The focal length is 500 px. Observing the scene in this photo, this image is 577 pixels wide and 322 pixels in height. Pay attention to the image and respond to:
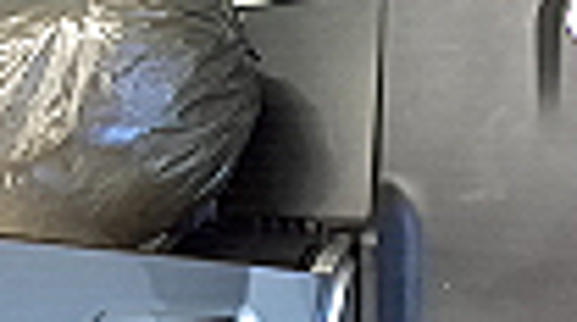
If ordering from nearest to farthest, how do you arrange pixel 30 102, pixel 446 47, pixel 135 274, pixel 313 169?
pixel 135 274
pixel 30 102
pixel 446 47
pixel 313 169

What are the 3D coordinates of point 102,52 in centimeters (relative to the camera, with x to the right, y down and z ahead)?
(-12.1, -7.1, 32.2)

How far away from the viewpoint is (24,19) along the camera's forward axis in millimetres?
322

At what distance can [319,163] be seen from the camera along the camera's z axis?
19.27 inches

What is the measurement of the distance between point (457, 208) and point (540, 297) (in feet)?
0.281

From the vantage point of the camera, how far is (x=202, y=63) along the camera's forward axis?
1.163ft

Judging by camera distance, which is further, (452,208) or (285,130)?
(285,130)

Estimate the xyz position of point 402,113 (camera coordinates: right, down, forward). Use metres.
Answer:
(0.098, -0.041, 0.429)

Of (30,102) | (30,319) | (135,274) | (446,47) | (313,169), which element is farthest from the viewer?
(313,169)

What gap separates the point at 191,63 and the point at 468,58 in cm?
22.6

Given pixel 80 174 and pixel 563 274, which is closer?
pixel 80 174

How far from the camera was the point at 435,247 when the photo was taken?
0.406 meters

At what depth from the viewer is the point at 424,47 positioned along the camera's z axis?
42.6 centimetres

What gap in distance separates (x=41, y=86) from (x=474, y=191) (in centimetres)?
32.4

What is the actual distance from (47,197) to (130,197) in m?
0.053

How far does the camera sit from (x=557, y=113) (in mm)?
380

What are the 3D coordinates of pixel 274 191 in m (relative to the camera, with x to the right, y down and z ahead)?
(-0.014, 0.030, 0.509)

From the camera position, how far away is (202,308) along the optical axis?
0.844ft

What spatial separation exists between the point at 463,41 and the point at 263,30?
0.757ft

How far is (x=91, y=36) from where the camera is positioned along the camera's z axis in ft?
1.056

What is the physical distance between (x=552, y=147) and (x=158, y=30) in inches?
11.89

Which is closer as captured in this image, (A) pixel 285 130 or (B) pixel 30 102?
(B) pixel 30 102

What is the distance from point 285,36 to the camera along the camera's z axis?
54.2cm
